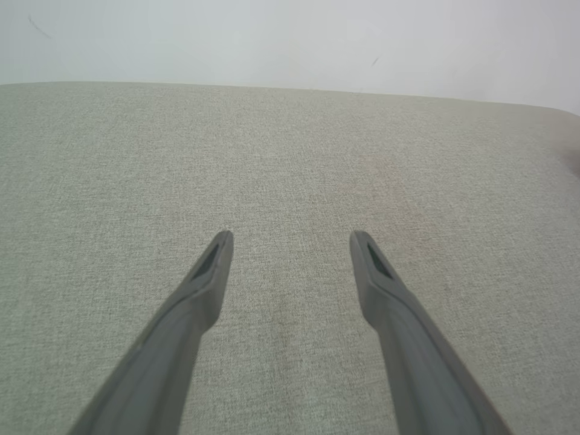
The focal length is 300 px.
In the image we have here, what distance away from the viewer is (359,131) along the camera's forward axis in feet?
1.056

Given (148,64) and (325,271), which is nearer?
(325,271)

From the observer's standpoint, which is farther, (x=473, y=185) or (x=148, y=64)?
(x=148, y=64)

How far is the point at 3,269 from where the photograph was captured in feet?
0.563

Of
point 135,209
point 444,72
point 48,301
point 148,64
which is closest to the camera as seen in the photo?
point 48,301

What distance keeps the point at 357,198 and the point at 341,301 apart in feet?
0.305

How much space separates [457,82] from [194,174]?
2.138 feet

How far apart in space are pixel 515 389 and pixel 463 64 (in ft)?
2.122

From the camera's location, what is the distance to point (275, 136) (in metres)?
0.292

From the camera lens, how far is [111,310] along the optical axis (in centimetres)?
16.6

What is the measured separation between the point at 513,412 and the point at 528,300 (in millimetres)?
82

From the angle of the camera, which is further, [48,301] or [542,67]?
[542,67]

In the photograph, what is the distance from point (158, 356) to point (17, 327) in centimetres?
15.3

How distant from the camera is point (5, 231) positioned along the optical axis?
187mm

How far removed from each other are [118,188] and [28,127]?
0.142 metres

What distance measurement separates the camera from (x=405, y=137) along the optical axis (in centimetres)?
32.9

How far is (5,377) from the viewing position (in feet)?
0.460

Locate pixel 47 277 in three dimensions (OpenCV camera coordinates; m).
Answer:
(-0.147, 0.036, 0.172)

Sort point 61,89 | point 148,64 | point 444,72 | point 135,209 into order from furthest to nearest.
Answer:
point 444,72, point 148,64, point 61,89, point 135,209

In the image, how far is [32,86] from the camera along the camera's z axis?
0.344 meters

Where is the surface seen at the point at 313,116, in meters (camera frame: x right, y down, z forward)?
(0.026, -0.116, 0.335)

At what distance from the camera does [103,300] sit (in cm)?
16.8

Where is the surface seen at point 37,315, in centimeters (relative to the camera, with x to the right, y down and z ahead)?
(-14.1, 5.5, 15.9)
